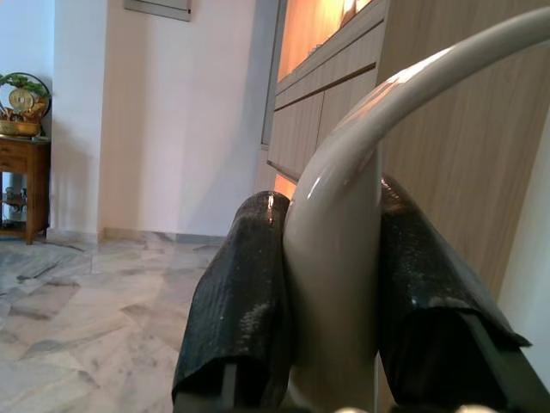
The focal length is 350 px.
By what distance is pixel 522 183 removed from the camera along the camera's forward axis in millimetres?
821

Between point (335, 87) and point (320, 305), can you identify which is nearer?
point (320, 305)

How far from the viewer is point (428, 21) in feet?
2.58

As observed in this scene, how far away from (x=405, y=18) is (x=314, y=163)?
86.3 cm

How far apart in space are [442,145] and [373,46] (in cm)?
28.6

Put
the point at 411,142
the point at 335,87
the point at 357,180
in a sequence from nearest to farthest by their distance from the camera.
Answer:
1. the point at 357,180
2. the point at 411,142
3. the point at 335,87

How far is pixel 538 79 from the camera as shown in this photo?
0.80m

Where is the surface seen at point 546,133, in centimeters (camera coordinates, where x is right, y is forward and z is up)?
(67.8, 85.6, 16.9)

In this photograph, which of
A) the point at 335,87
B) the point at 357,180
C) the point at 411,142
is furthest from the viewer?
the point at 335,87

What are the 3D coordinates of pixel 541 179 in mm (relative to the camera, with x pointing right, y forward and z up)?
(656, 841, 56)

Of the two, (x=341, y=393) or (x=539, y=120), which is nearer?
(x=341, y=393)

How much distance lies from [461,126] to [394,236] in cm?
84.0

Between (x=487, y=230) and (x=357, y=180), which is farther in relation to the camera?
(x=487, y=230)

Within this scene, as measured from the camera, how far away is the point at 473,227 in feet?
2.71

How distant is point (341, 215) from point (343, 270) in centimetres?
1.1

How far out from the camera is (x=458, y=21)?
799 mm

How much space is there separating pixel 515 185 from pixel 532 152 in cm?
9.3

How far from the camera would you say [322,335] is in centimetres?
6.7

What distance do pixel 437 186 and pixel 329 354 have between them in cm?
81.5

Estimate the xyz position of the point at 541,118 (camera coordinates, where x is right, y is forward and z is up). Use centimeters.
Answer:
(64.1, 82.3, 20.0)

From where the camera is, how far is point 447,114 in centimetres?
77.3

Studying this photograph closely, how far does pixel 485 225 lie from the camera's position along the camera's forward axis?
32.66 inches

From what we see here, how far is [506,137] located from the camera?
808mm
